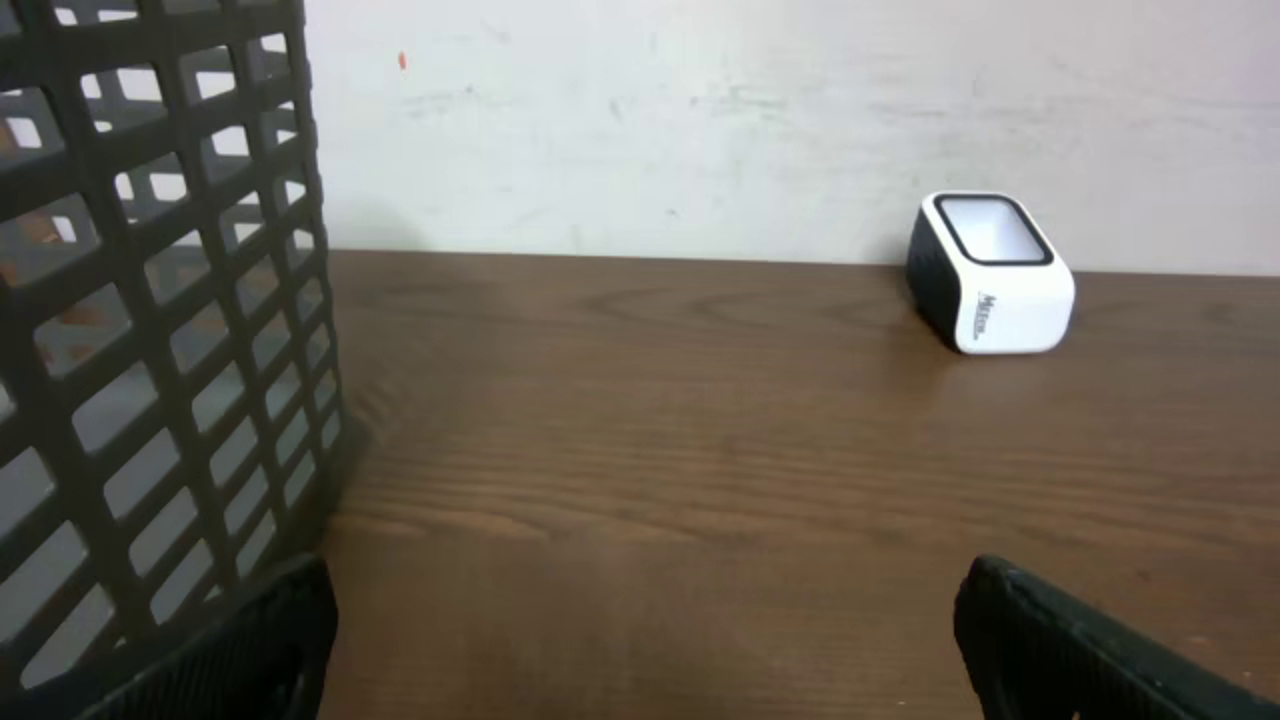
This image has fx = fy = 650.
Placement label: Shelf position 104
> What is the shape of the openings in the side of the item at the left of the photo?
Roughly rectangular, with rounded corners
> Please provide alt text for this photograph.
A small white and black device and a dark lattice-sided basket rest on a brown wood-grain surface against a pale wall.
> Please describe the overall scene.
A brown wood-grain surface extends to a pale, scuffed wall. A dark lattice-sided basket stands at the left, and a small white and black device with a framed window on top sits near the wall at the right. Two dark gripper fingers are visible at the bottom corners of the view.
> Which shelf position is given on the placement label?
Shelf position 104
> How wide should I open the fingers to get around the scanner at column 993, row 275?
Approx. 124 mm.
